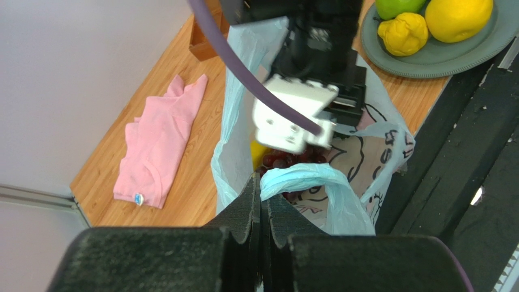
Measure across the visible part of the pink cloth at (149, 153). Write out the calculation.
True span ≈ 31.5 cm
Opposite edges: (133, 201), (177, 75)
Span in pixels = √((177 − 133)² + (201 − 75)²) = 133 px
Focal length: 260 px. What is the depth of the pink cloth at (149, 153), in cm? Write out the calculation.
Distance from the camera = focal length × true span ÷ span in pixels = 260 × 31.5 ÷ 133 = 61.6 cm
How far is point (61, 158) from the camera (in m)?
0.71
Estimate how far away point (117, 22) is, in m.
0.67
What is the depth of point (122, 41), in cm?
69.3
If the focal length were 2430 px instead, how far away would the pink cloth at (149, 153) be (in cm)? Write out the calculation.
Distance from the camera = focal length × true span ÷ span in pixels = 2430 × 31.5 ÷ 133 = 575.5 cm
